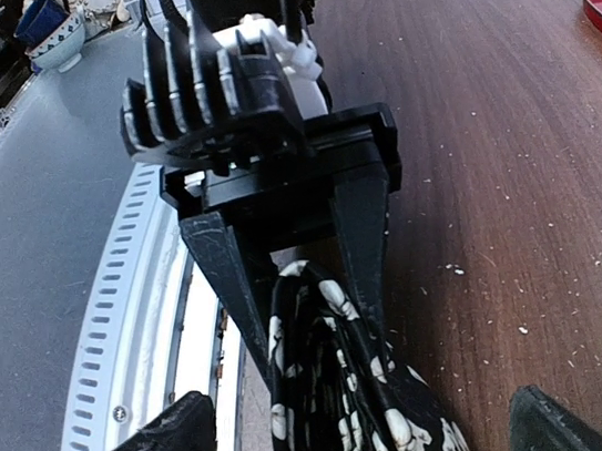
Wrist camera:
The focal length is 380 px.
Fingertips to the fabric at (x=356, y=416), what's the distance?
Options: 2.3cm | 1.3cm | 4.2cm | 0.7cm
4.2cm

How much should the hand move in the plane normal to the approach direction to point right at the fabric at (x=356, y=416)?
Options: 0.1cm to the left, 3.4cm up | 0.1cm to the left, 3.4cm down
0.1cm to the left, 3.4cm down

